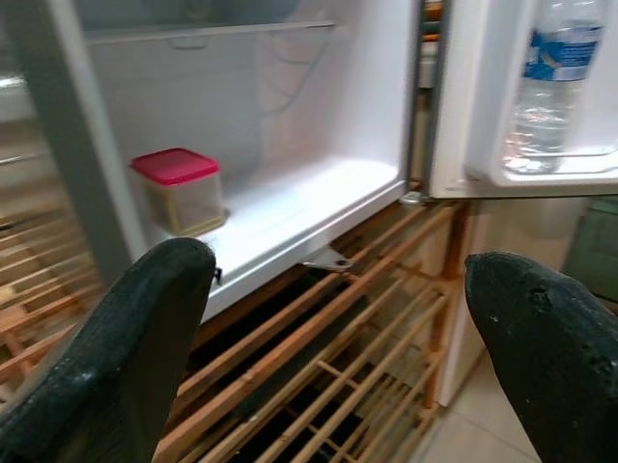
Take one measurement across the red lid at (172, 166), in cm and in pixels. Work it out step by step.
True span ≈ 6.6 cm
Edges: (142, 174), (208, 158)
Span in pixels = √((208 − 142)² + (174 − 158)²) = 68 px
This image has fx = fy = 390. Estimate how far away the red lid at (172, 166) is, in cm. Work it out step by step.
Distance from the camera = focal length × true span / span in pixels = 390 × 6.6 / 68 = 37.9 cm
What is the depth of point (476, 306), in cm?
9.6
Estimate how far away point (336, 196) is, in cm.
48.3
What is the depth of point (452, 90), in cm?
43.8
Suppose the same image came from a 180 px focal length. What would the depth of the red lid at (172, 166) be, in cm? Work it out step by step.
Distance from the camera = focal length × true span / span in pixels = 180 × 6.6 / 68 = 17.5 cm
